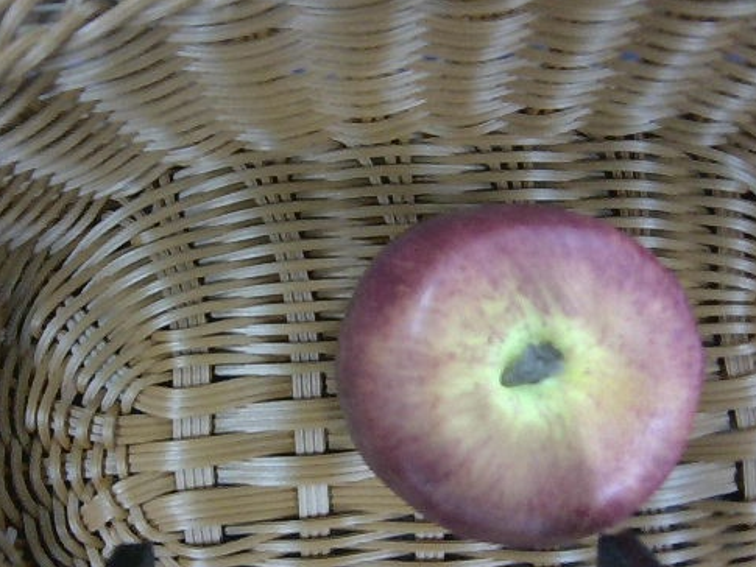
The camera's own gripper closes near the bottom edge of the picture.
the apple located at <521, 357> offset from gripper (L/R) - 2.6cm to the right.
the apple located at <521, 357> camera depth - 13.6cm.
